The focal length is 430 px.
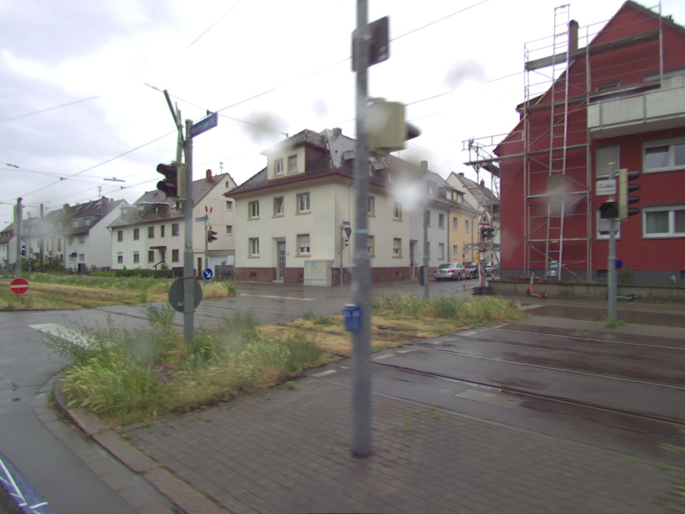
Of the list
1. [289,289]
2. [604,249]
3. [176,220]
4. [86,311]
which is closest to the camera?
[86,311]

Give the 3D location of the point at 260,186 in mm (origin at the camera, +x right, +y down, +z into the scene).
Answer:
(-6088, -5065, 31480)

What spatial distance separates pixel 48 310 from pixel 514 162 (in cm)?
2054

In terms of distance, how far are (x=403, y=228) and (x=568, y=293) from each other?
1746 cm

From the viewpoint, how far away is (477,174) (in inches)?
880

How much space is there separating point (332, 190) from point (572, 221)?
534 inches

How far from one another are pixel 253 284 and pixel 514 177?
19.8 meters

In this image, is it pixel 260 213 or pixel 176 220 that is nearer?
pixel 260 213

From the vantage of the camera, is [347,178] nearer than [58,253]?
Yes

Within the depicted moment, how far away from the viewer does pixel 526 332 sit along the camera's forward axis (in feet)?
30.2

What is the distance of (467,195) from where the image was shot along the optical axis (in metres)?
53.5

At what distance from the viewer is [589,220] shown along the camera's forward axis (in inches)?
758

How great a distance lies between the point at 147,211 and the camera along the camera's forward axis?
2091 inches

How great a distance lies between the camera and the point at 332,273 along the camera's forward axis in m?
26.7

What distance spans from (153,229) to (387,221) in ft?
102

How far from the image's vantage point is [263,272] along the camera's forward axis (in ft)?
103

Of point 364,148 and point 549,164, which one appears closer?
point 364,148

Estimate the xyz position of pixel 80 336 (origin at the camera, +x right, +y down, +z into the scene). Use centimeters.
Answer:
(-525, 155, 856)

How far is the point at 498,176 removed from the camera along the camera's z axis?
82.2 feet

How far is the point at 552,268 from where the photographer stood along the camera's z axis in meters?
18.3

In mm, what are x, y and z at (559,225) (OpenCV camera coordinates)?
(10117, -1400, 19923)

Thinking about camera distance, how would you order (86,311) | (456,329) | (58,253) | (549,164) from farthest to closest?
1. (58,253)
2. (549,164)
3. (86,311)
4. (456,329)

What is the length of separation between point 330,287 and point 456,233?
20.7 metres
